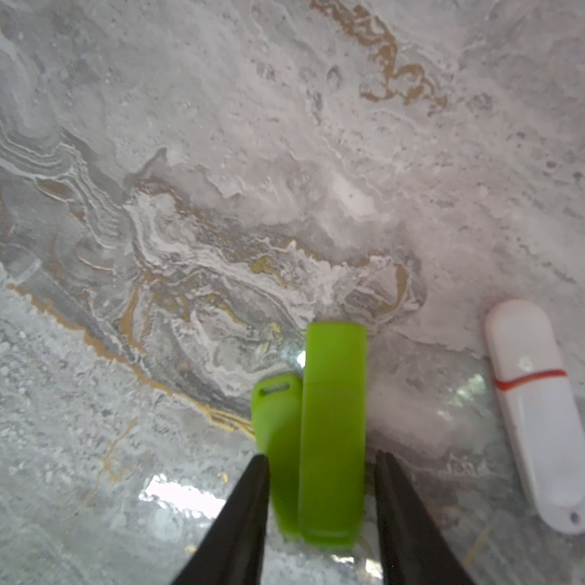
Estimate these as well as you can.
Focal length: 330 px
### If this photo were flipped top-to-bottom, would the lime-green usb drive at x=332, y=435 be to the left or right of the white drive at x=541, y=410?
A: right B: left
B

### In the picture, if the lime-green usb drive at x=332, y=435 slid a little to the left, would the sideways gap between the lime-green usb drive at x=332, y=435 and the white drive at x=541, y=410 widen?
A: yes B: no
A

